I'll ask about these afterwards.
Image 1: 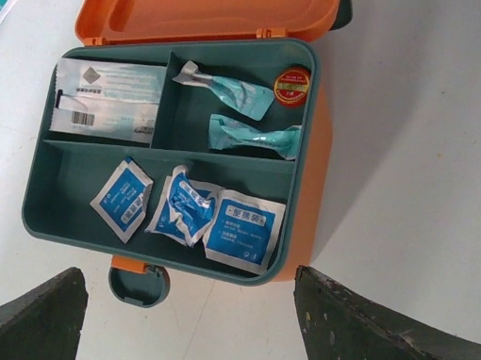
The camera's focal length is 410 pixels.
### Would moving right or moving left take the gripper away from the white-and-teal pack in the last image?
right

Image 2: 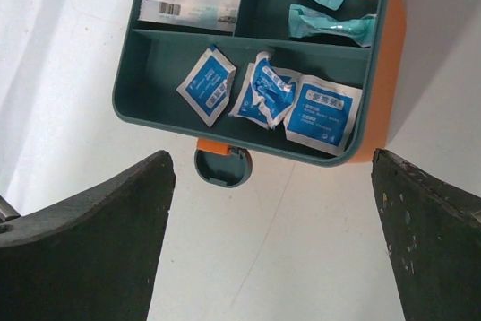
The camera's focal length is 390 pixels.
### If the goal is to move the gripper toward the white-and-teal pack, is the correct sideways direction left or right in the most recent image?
right

